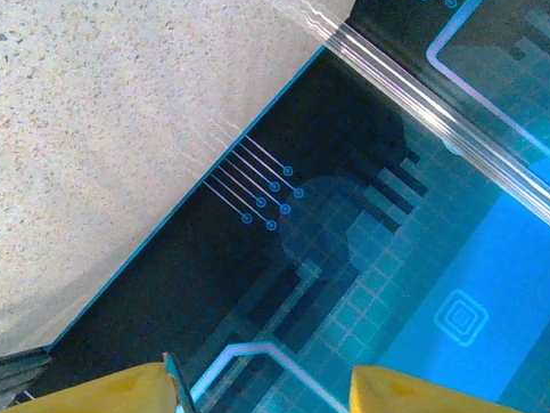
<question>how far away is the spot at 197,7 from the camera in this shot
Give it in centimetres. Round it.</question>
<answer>About 32 centimetres from the camera.</answer>
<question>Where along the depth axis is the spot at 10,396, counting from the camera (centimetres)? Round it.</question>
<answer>I'd say 61 centimetres.</answer>
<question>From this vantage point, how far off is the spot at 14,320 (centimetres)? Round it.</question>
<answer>Roughly 43 centimetres.</answer>
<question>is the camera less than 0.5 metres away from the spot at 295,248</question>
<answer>No.</answer>
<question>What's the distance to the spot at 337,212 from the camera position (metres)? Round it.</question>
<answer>Approximately 0.77 metres.</answer>
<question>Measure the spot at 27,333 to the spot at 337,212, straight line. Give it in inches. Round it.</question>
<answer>~20 inches</answer>
